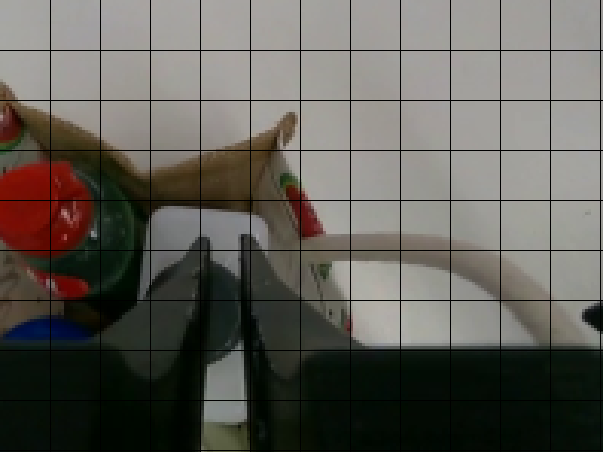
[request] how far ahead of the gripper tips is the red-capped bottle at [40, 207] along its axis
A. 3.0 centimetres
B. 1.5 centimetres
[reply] B
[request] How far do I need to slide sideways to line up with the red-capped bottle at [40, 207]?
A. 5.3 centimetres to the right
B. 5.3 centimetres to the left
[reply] B
